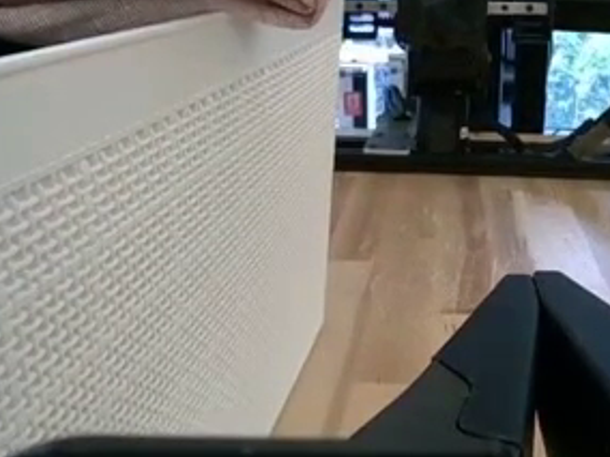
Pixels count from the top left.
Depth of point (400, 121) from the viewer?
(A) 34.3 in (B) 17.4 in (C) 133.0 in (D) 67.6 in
A

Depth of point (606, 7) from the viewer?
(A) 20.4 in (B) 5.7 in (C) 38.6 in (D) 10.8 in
C

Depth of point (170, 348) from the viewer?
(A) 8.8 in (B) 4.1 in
A

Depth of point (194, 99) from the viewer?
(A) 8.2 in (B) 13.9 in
A

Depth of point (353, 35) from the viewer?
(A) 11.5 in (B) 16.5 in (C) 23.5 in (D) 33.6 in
C

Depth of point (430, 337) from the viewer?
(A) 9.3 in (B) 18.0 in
B

